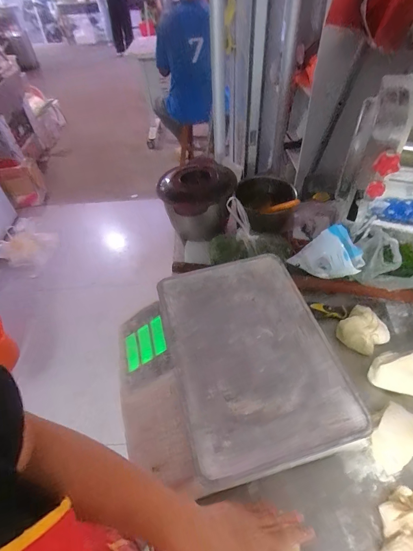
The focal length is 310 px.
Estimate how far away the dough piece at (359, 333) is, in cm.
58.9
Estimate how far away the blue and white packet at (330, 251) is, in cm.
63.5
